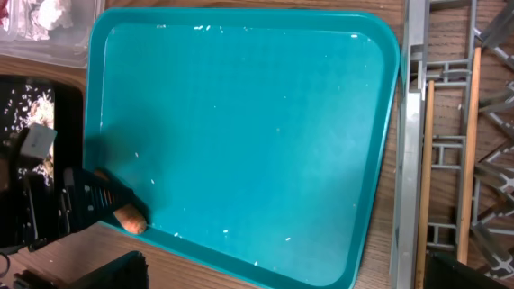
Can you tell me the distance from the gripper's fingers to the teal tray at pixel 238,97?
27.5cm
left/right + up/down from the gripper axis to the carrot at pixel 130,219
20.7cm left; 16.0cm down
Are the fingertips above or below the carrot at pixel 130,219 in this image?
below
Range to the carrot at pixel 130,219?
38.7cm
